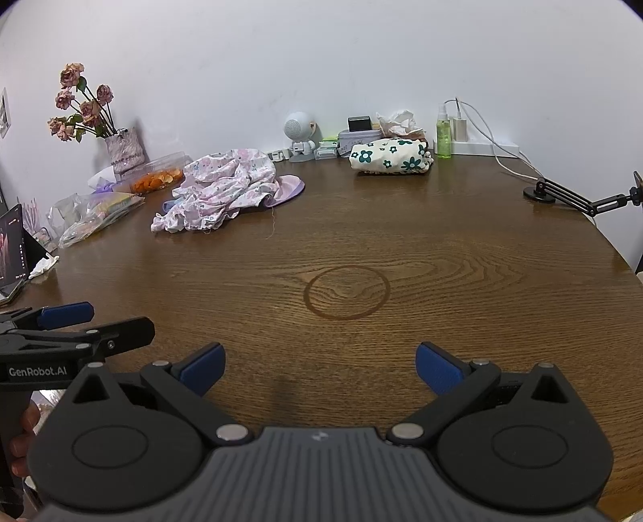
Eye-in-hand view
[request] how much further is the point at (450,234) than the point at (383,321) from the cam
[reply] I'd say 3.7 inches.
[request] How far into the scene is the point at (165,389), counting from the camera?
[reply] 2.7 inches.
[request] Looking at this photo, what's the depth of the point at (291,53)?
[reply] It's roughly 24.6 inches from the lens.
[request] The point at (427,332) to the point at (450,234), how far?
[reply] About 6.3 inches, straight-line.
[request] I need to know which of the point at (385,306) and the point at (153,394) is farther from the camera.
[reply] That would be the point at (385,306).
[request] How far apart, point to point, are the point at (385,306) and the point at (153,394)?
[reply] Roughly 8.0 inches in a straight line.
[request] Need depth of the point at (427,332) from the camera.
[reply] The camera is 8.4 inches from the point at (427,332).
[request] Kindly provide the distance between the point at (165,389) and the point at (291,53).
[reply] About 32.3 inches.
